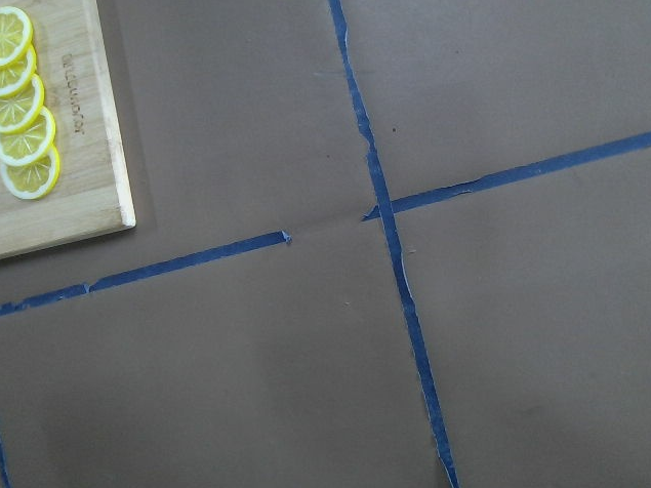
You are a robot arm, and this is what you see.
**Question:** Estimate depth: the point at <159, 323>. Measure in cm. Format: JSON
**Answer:** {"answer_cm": 40.6}

**Question:** Estimate depth: the point at <349, 282>. Measure in cm. Format: JSON
**Answer:** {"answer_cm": 37.4}

**Question:** Estimate depth: the point at <506, 464>. Measure in cm. Format: JSON
**Answer:** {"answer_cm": 35.1}

**Question:** Estimate depth: the point at <81, 416>. Measure in cm. Format: JSON
**Answer:** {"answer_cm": 42.1}

